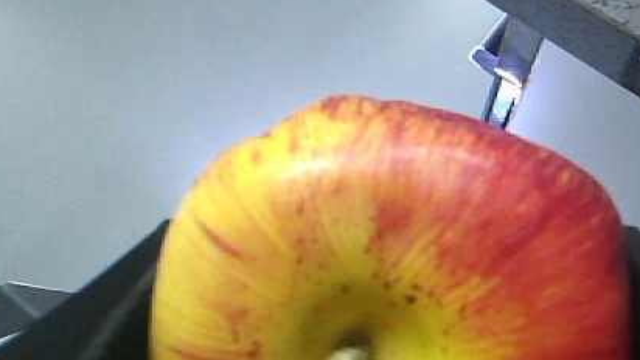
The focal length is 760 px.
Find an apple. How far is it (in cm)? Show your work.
Position in the image: (393, 301)
Edge pixels: (154, 290), (628, 290)
Size in pixels = 628 - 154 = 474 px
Real size ≈ 5.8 cm
Distance from the camera = focal length · real size / size in pixels = 760 · 5.8 / 474 = 9.3 cm
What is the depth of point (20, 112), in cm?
117.7
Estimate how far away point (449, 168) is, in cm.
9.5
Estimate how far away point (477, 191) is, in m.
0.094
